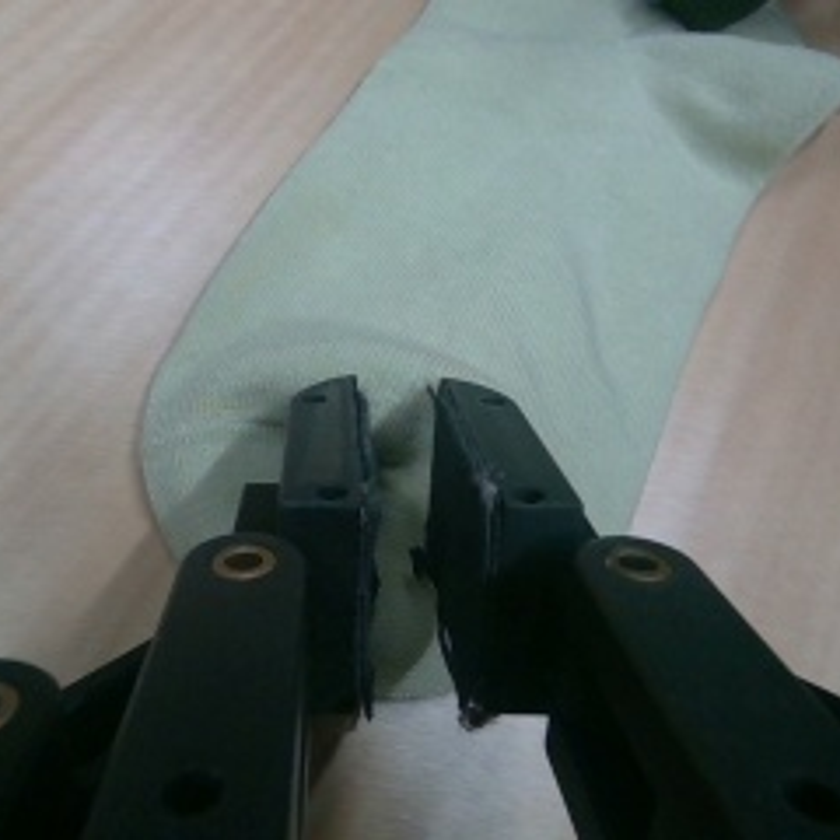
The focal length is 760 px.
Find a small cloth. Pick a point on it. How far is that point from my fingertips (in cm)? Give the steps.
Where the fingertips would meet: pixel (390, 471), depth: about 11.4 cm
Small cloth: pixel (488, 239), depth: about 12.2 cm
Ahead = object depth - fingertip depth = 12.2 - 11.4 = 0.8 cm
Right of the fingertips: about 1.6 cm
Down from the fingertips: about -3.6 cm
Straight-line distance = sqrt(ahead^2 + right^2 + down^2) = sqrt(0.8^2 + 1.6^2 + (-3.6)^2) = 4.0 cm
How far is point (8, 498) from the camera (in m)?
0.10
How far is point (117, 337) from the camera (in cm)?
11.6
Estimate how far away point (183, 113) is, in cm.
13.5
